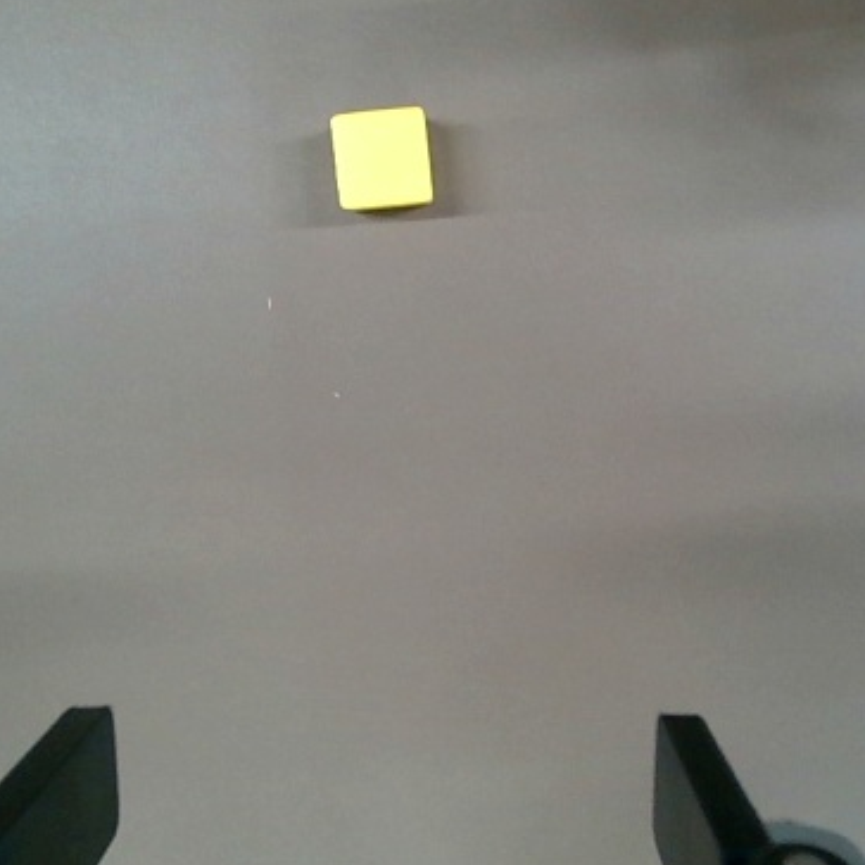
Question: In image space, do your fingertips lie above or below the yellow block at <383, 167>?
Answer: Below

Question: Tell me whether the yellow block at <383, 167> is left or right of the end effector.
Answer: Left

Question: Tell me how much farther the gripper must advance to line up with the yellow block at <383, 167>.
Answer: 34.4cm

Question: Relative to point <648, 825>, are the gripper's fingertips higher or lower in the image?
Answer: Higher

